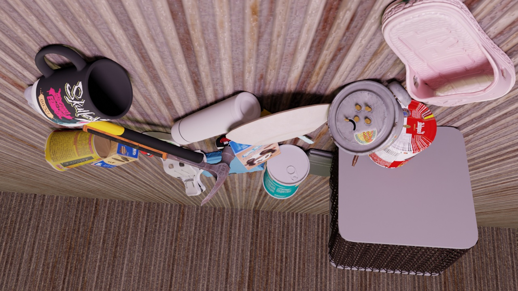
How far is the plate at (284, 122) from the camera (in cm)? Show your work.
Opposite edges: (226, 138), (328, 113)
Actual size ≈ 17.3 cm
Size in pixels = sqrt((328 - 226)^2 + (138 - 113)^2) = 105 px
Focal length ≈ 370 px
Depth = focal length * actual size / size in pixels = 370 * 17.3 / 105 = 61.0 cm
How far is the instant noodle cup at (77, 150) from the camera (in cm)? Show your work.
Opposite edges: (44, 149), (109, 150)
Actual size ≈ 15.2 cm
Size in pixels = sqrt((109 - 44)^2 + (150 - 149)^2) = 65 px
Depth = focal length * actual size / size in pixels = 370 * 15.2 / 65 = 86.5 cm
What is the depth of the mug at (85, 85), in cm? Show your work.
Opposite edges: (25, 91), (132, 91)
Actual size ≈ 14.8 cm
Size in pixels = 132 - 25 = 107 px
Depth = focal length * actual size / size in pixels = 370 * 14.8 / 107 = 51.2 cm
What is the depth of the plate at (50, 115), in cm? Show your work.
Opposite edges: (32, 84), (80, 126)
Actual size ≈ 10.3 cm
Size in pixels = sqrt((80 - 32)^2 + (126 - 84)^2) = 64 px
Depth = focal length * actual size / size in pixels = 370 * 10.3 / 64 = 59.5 cm
